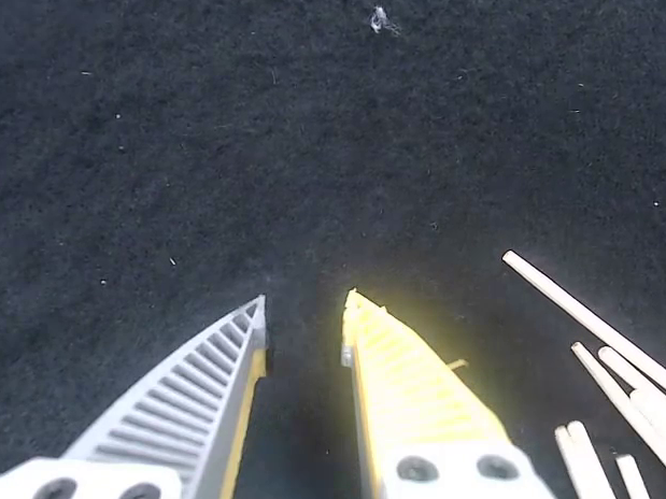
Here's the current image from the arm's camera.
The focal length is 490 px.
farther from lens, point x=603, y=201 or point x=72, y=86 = point x=603, y=201
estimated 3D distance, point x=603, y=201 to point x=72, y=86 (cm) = 20.0
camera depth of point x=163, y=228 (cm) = 16.3
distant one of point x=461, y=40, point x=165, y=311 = point x=461, y=40
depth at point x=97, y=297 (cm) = 15.6
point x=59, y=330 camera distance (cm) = 15.2
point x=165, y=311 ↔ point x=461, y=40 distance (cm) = 15.3
